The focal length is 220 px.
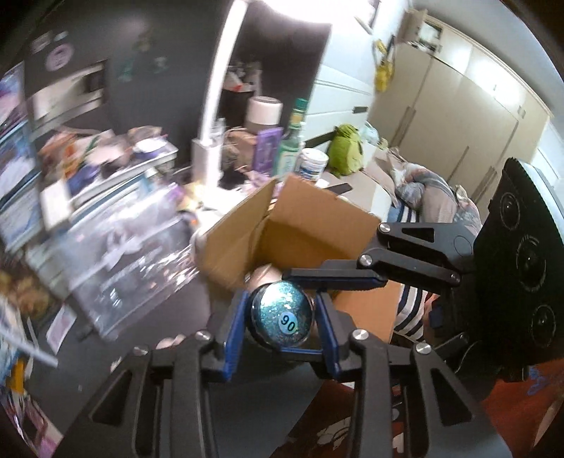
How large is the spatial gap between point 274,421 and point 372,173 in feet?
4.381

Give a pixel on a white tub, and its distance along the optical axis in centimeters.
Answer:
[312,162], 54.4 centimeters

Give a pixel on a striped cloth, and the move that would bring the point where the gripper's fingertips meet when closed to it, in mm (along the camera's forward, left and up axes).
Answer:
[411,214], offset (1122, -872, 196)

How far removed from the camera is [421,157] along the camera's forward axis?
2073 mm

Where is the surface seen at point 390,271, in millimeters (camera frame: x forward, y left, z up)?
(113, -63, -19)

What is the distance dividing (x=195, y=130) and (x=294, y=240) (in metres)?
0.431

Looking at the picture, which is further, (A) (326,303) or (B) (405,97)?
(B) (405,97)

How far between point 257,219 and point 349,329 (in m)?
0.215

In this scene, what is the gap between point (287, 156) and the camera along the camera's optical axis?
1.590 feet

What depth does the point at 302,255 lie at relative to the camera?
1.087ft

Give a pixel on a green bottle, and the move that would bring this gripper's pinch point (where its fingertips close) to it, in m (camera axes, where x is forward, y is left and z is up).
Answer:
(292, 140), offset (0.342, -0.027, 0.264)

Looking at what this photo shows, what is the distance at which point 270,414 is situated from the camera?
221 mm

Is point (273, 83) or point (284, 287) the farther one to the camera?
point (273, 83)

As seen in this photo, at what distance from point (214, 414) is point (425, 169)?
1.720 metres

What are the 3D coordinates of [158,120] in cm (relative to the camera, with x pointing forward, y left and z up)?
(39.2, 28.9, 27.6)

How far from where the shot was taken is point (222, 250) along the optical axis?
22.8 centimetres

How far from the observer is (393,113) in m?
1.981

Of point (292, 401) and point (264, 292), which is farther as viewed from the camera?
point (292, 401)

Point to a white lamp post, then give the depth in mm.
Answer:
[211, 116], 359 mm

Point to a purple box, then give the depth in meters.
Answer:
[267,148], 0.535 meters

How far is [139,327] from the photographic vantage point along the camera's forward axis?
257 millimetres

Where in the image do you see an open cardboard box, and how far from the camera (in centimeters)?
[300,225], 30.3 centimeters

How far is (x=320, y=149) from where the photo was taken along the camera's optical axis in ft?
3.250
